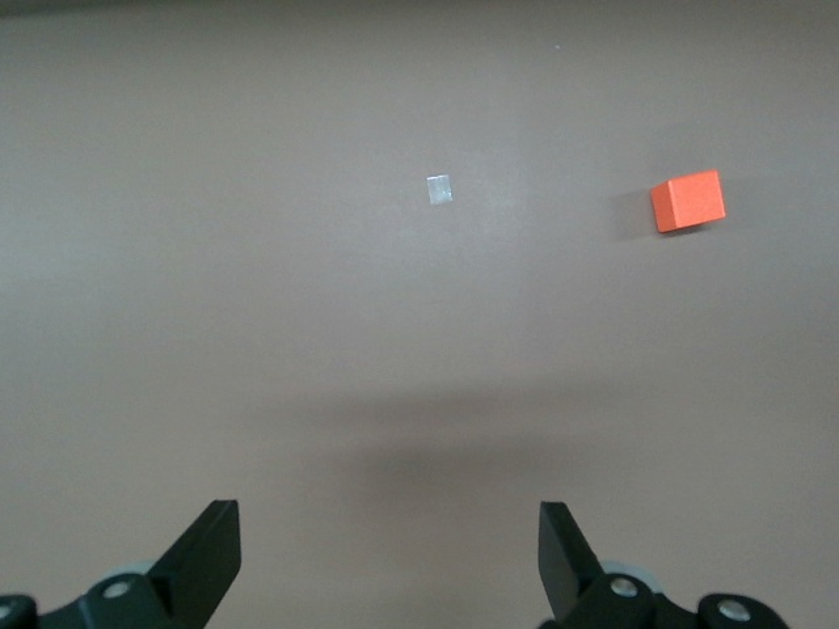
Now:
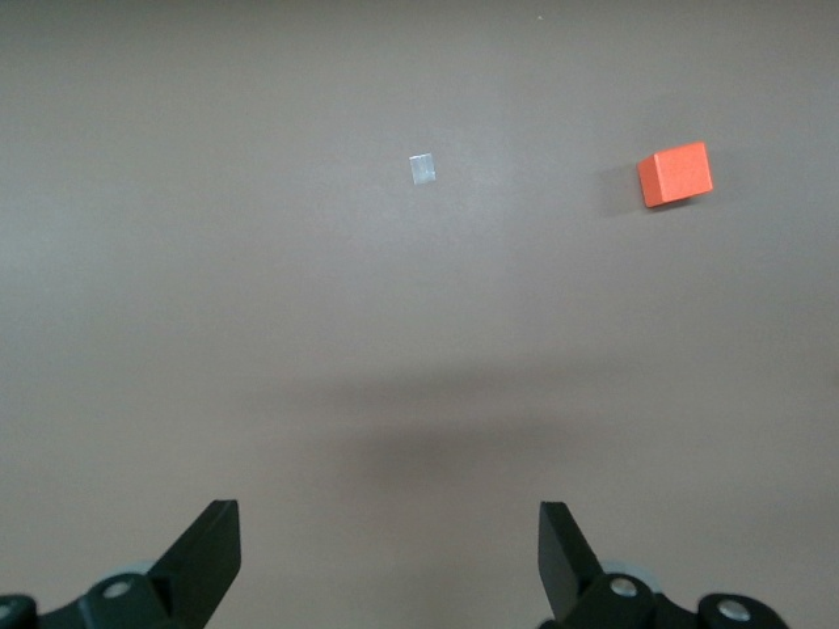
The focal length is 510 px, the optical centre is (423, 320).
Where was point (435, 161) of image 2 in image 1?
[452, 183]
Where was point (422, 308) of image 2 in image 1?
[436, 326]
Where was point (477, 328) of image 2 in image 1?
[490, 347]
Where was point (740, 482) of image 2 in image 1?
[750, 509]
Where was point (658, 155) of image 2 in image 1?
[672, 182]
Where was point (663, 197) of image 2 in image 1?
[676, 223]
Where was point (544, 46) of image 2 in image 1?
[561, 74]
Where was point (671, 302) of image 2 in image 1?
[683, 326]
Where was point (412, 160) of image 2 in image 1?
[429, 181]
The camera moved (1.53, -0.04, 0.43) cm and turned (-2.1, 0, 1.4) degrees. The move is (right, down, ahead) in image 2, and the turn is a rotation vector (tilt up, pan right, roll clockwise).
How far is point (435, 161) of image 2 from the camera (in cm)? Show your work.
Same point in image 1: (452, 183)
Lens distortion: small
Without the rotation = (452, 183) rotated by (2.1, 0, -1.4) degrees = (449, 162)
Disparity in x = 449 - 435 = 14 px
Pixels from centre = 449 - 423 = 26 px
Depth = (focal length * move right - pixels from centre * move ahead) / disparity = (510 * 1.53 - 26 * 0.43) / 14 = (780.3 - 11.18) / 14 = 769.12 / 14 = 54.9 cm
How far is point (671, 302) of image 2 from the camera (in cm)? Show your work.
Same point in image 1: (683, 326)
Lens distortion: small
Without the rotation = (683, 326) rotated by (2.1, 0, -1.4) degrees = (683, 301)
Disparity in x = 683 - 671 = 12 px
Pixels from centre = 683 - 423 = 260 px
Depth = (focal length * move right - pixels from centre * move ahead) / disparity = (510 * 1.53 - 260 * 0.43) / 12 = (780.3 - 111.8) / 12 = 668.5 / 12 = 55.7 cm
